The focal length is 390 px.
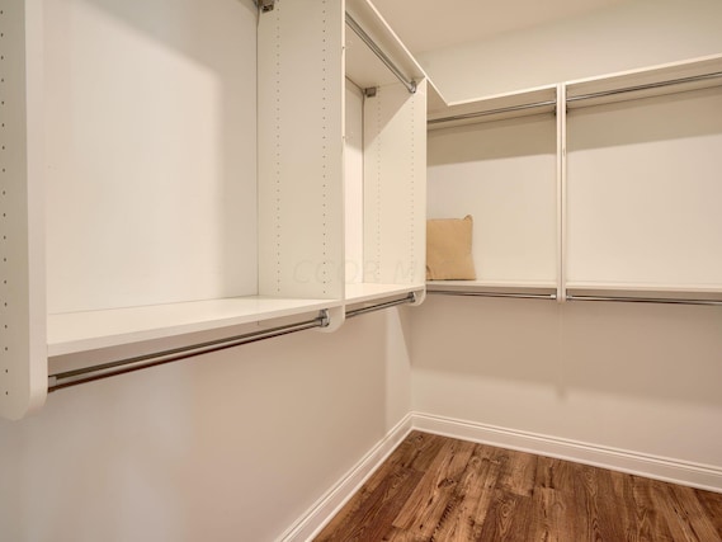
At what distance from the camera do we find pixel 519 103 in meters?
2.14

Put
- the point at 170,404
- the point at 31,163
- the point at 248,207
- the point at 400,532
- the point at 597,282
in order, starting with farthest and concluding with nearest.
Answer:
the point at 597,282 > the point at 400,532 > the point at 248,207 > the point at 170,404 > the point at 31,163

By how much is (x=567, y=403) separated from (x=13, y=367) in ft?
8.14

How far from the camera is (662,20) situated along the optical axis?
1.99m

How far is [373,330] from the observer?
2180mm

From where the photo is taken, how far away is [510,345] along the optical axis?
7.84 feet

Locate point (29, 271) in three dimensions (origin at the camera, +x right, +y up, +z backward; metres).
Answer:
(-0.47, 0.00, -0.58)

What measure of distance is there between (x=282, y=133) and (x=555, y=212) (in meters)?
1.67

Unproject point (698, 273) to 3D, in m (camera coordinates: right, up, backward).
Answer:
(1.74, -0.01, -1.95)

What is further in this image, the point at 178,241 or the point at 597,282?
the point at 597,282

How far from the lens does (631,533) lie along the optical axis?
5.33 feet

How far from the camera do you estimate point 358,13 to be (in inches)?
55.7

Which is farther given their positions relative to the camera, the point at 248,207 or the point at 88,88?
the point at 248,207

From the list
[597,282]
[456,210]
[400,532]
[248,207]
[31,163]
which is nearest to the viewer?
[31,163]

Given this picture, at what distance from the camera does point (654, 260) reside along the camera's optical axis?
80.1 inches

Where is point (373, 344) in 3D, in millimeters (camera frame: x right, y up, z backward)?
(74, -412, -2180)

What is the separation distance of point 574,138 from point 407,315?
1.46m

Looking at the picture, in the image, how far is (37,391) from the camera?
0.59m

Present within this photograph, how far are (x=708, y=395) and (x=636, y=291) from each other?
63 cm

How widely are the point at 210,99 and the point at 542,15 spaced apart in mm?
1996

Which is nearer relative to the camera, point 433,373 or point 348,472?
point 348,472

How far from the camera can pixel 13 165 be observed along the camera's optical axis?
58cm

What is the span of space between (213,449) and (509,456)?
180 cm
